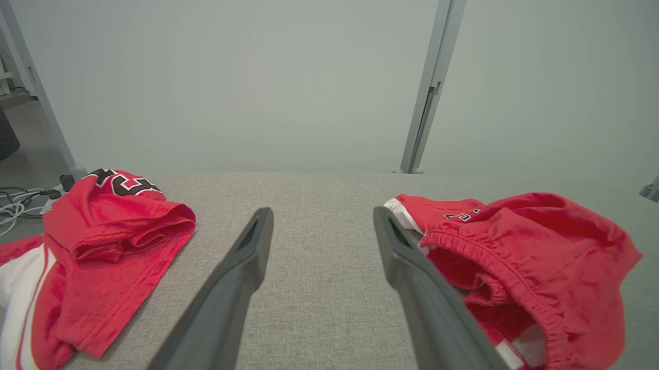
the camera and the garment @ (x=536, y=257) more than 0.3 metres apart? No
Along the viewing direction, how far away is point (x=82, y=290)? 0.190 metres
Does point (x=504, y=154) appear closer to the camera than point (x=531, y=276) in this picture? No
Judging by depth only, is point (x=308, y=211) nearer to the viewer than point (x=111, y=309)? No
Could you estimate how far point (x=111, y=332) is from the camera? 0.187 metres
Let me know the depth of point (x=66, y=237). 0.211 metres
What's the spatial distance between the garment @ (x=536, y=257) and point (x=504, y=154)? 0.761 metres
